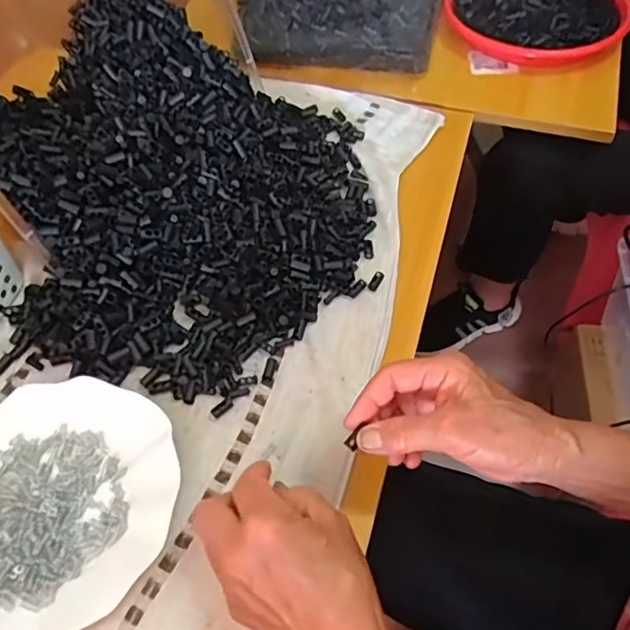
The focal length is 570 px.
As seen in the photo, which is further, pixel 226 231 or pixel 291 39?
pixel 291 39

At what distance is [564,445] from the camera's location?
34.3 cm

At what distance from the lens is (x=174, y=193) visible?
53.1 cm

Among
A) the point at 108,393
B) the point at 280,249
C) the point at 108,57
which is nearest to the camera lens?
the point at 108,393

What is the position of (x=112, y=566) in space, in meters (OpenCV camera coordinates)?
(-0.136, 0.170, 0.396)

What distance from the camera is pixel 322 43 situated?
0.694 meters

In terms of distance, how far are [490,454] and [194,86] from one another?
445 millimetres

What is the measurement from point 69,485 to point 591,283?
0.893 meters

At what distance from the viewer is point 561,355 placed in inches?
40.32

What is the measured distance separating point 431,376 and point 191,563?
0.696 ft

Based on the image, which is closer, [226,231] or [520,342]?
[226,231]

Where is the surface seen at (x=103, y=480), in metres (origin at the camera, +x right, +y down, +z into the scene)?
(-0.158, 0.124, 0.440)

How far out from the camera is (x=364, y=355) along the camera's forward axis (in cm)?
48.6

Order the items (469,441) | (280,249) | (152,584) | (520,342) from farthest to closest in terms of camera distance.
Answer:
(520,342)
(280,249)
(152,584)
(469,441)

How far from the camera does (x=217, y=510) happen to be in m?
0.372

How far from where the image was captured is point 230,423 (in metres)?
0.463

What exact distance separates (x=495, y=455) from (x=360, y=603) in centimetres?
11.6

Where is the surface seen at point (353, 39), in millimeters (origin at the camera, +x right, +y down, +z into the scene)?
(47, -329, 682)

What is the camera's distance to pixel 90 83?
0.590 metres

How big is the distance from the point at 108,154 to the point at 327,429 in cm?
32.0

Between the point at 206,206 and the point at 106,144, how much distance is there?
109mm

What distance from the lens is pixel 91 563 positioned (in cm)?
40.4

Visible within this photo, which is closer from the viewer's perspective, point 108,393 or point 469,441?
point 469,441
